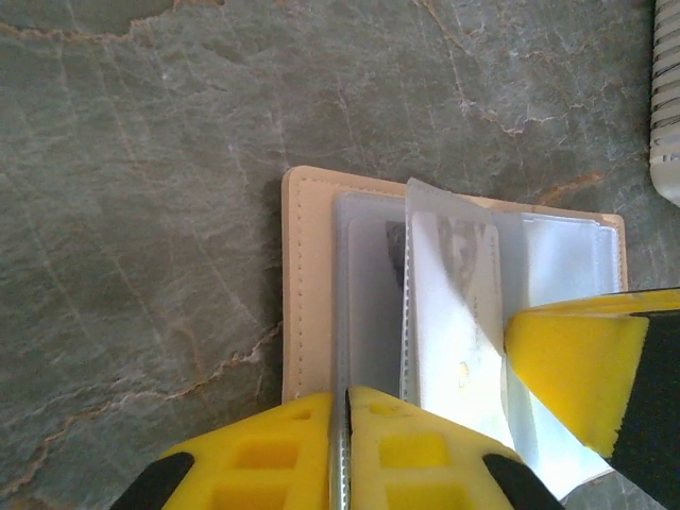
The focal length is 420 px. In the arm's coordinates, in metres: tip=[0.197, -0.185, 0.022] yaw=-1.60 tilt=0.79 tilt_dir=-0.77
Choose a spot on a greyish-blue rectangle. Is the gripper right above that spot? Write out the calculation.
Greyish-blue rectangle: pixel (367, 308)
Where the gripper would land: (310, 398)
Gap right in the image ≈ 0.014 m
Gap up in the image ≈ 0.022 m
Image right, in the arm's axes = (cos(yaw), sin(yaw)) = (cos(-1.60), sin(-1.60)) = (-0.029, -1.000)
Image up, in the arm's axes = (-sin(yaw), cos(yaw)) = (1.000, -0.029)
Move = gap right × image right + gap up × image up = 0.014 × (-0.029, -1.000) + 0.022 × (1.000, -0.029) = (0.022, -0.015) m
New position = tip + move = (0.197, -0.185) + (0.022, -0.015) = (0.219, -0.200) m
Distance to move = √(0.022² + (-0.015)²) = 0.027 m
Lined up (within 0.02 m)? 0.027 ≥ 0.02, so no
